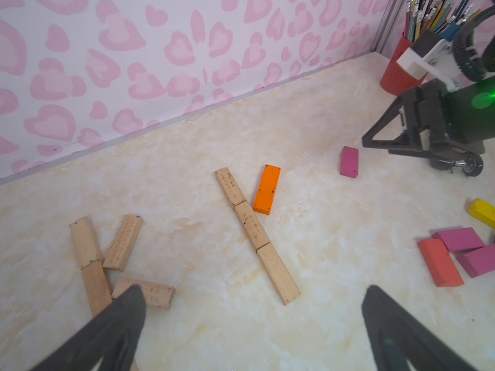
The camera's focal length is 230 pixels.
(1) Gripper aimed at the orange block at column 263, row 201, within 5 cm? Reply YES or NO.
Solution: NO
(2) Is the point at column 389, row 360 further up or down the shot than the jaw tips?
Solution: down
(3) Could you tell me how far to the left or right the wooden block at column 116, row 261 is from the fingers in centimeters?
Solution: 19 cm left
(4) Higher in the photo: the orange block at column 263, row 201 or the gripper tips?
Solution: the orange block at column 263, row 201
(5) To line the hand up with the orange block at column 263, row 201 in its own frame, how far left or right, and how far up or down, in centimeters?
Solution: 2 cm right, then 13 cm down
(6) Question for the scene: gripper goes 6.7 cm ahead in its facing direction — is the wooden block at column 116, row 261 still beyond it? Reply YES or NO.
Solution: YES
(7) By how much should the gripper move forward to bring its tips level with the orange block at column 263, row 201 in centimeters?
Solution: 25 cm
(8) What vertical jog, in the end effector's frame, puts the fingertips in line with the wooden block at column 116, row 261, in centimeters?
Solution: 16 cm down
